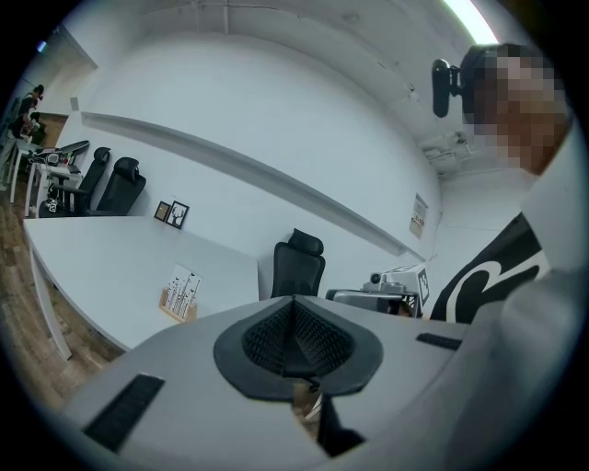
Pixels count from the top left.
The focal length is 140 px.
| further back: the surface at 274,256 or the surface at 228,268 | the surface at 274,256 |
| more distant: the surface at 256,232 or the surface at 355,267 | the surface at 355,267 |
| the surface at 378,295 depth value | 0.15 m |
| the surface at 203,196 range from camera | 1.00 m |
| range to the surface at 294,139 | 1.00 m |
